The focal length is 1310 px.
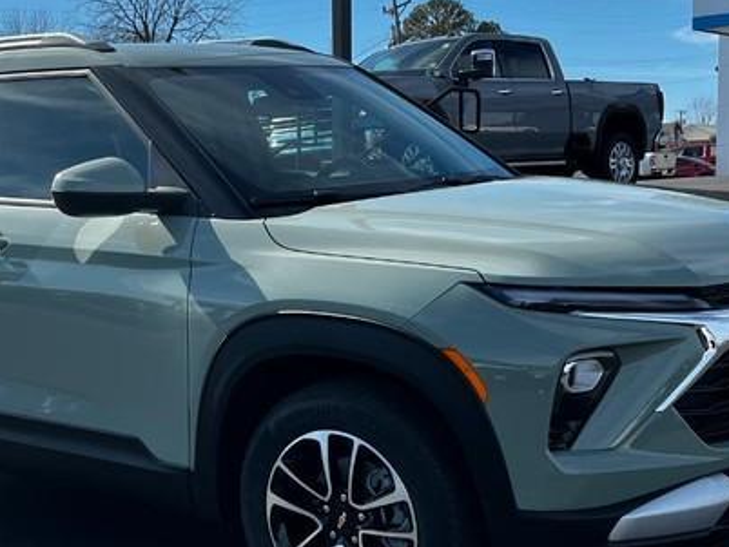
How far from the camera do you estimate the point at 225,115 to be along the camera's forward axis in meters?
4.46

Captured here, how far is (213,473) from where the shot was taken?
4032mm

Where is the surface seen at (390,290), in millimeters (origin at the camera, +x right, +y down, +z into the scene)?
(70, 48, 3607)

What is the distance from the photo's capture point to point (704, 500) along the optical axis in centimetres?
344

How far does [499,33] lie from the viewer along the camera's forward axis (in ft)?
48.9

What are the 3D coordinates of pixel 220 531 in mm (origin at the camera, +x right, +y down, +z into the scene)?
(-578, 1038, 5204)

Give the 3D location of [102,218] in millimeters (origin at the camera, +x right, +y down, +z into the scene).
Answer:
(-860, -183, 4267)

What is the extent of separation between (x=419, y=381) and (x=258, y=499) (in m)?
0.73

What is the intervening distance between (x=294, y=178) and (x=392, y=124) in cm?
81

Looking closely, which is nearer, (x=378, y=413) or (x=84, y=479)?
(x=378, y=413)

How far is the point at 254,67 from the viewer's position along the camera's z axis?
4853mm

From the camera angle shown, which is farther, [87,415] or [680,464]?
[87,415]

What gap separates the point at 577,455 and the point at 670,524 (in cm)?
29

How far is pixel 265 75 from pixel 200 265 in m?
1.09

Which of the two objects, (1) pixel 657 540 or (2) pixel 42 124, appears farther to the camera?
(2) pixel 42 124

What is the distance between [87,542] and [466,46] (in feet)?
31.8

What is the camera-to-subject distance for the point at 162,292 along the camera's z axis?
4074 mm

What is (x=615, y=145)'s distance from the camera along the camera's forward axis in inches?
621

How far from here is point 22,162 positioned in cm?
466

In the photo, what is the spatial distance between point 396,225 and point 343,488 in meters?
0.78

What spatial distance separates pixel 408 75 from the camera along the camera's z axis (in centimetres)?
1346
